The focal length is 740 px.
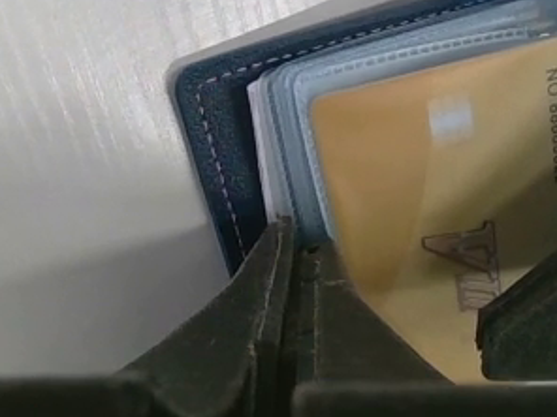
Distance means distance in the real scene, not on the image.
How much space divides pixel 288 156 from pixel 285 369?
2.40 inches

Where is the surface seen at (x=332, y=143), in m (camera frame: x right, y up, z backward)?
(0.010, 0.012, -0.135)

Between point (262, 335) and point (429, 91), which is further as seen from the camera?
point (429, 91)

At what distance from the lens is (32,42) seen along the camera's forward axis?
0.122 metres

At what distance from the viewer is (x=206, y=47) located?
13.5cm

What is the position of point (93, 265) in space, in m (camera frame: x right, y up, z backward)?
(-0.034, -0.010, -0.140)

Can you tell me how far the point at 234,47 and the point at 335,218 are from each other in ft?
0.123

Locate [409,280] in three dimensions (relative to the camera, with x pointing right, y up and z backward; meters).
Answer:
(0.026, -0.014, -0.147)

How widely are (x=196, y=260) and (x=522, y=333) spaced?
6.4cm

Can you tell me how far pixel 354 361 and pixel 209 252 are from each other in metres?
0.070

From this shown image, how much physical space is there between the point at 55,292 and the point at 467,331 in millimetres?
82

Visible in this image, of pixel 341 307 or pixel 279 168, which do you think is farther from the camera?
pixel 279 168

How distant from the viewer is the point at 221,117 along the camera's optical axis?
139 millimetres

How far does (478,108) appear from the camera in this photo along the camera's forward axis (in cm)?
13.5

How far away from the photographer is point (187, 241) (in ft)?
0.481

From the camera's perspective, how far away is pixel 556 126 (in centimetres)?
13.9

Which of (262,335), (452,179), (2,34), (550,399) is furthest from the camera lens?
(452,179)

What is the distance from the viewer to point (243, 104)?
0.140 metres

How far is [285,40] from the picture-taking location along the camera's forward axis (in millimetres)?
140

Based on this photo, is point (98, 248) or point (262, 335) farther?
point (98, 248)

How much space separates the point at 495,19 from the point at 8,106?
90 mm

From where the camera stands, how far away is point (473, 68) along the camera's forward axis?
0.433ft

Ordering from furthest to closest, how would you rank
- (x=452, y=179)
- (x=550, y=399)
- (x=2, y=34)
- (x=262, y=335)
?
1. (x=452, y=179)
2. (x=2, y=34)
3. (x=262, y=335)
4. (x=550, y=399)
